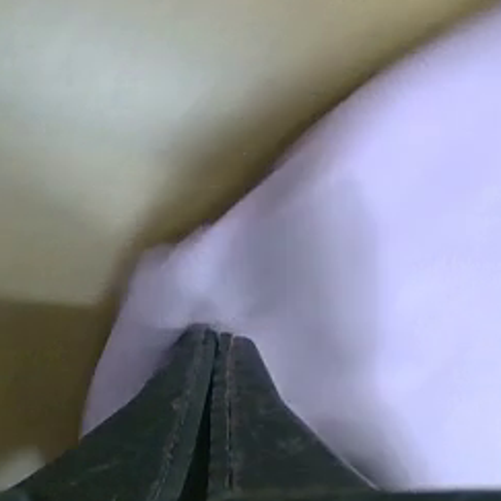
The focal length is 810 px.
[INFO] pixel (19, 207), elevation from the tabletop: 0.0 centimetres
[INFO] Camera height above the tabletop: 12.4 centimetres
